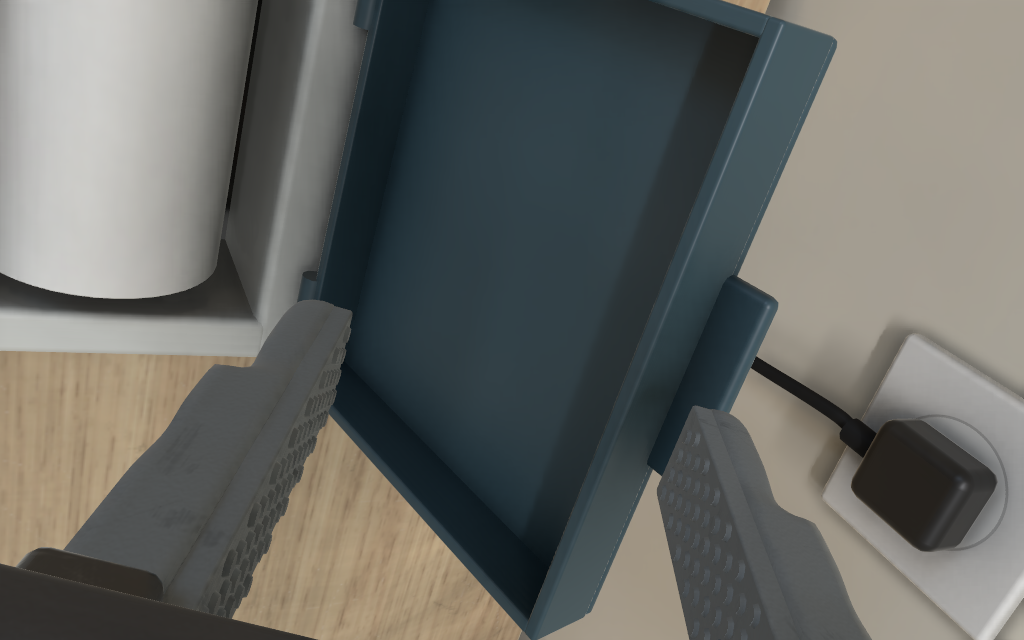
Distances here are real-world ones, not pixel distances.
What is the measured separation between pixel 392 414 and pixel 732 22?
165mm

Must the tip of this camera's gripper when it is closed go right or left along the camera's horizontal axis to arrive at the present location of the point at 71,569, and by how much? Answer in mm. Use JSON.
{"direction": "left", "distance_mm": 39}

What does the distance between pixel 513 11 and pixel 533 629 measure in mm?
156

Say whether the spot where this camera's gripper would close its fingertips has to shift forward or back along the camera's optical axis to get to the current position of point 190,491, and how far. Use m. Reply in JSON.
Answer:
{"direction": "back", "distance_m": 0.061}

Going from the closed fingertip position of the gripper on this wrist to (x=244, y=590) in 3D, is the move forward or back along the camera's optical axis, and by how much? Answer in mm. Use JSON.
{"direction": "back", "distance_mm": 50}

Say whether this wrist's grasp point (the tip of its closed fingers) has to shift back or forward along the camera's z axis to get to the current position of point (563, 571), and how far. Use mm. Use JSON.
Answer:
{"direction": "forward", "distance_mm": 42}

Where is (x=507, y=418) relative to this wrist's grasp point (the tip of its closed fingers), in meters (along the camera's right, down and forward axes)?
(-0.001, 0.012, 0.079)

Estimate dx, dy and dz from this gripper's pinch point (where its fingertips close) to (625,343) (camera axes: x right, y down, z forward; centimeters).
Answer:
(2.7, -1.0, 4.6)

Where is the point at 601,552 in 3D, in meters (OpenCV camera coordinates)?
(0.022, 0.057, 0.203)

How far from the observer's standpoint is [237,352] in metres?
0.277

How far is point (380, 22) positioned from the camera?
234 mm

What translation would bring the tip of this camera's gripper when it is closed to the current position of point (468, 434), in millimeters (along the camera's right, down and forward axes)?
(-13, 18, 92)

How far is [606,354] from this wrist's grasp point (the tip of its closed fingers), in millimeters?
56

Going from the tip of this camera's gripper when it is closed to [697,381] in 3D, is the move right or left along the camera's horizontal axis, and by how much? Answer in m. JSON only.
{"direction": "right", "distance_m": 0.041}

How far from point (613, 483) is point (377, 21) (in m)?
0.143

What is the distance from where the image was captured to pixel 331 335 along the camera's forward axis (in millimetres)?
134

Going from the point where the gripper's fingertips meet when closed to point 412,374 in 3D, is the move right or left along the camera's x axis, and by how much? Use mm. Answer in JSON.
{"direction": "left", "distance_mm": 31}

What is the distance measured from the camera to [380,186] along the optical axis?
10.34 inches

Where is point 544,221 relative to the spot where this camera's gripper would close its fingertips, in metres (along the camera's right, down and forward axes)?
(0.009, -0.041, 0.062)

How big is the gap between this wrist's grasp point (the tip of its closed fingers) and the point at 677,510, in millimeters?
35
